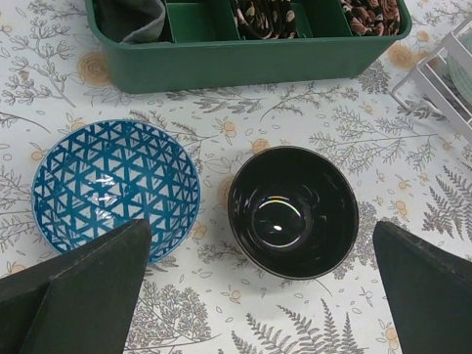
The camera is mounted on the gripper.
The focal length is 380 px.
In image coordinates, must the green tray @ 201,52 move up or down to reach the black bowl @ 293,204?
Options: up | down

down

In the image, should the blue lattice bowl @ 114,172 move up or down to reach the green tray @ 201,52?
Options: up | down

up

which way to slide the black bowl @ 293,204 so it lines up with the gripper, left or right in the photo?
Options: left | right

left

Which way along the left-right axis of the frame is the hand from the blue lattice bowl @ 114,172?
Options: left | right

right

